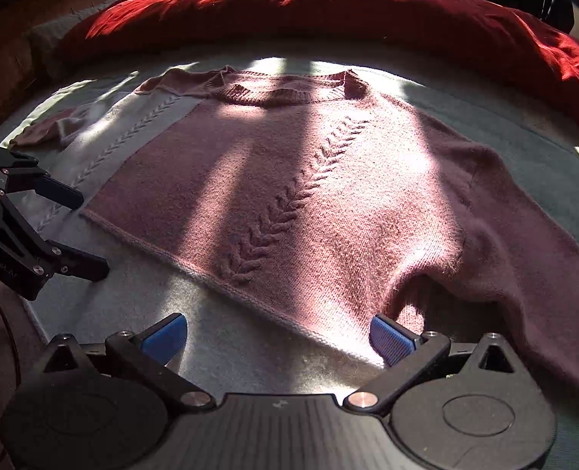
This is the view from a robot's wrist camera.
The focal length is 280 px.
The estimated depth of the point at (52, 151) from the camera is 32.0cm.
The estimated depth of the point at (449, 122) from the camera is 26.4cm.
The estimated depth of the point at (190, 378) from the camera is 12.8cm.
